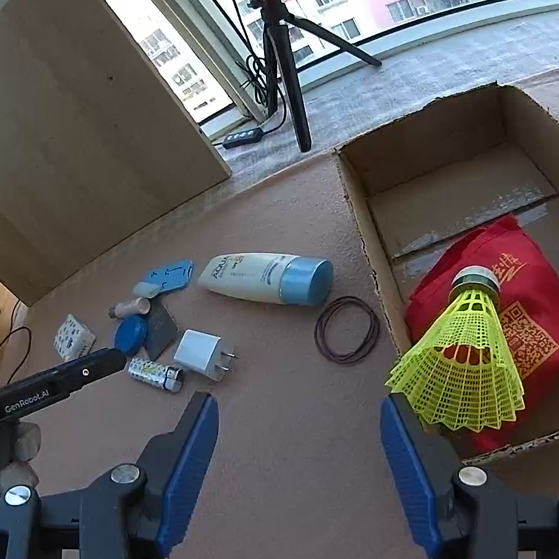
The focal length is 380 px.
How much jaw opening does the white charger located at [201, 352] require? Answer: Probably around 3.5 cm.
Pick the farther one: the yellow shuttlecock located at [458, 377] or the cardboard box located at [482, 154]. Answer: The cardboard box sits farther back.
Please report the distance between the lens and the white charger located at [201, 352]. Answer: Roughly 32.1 cm from the viewpoint.
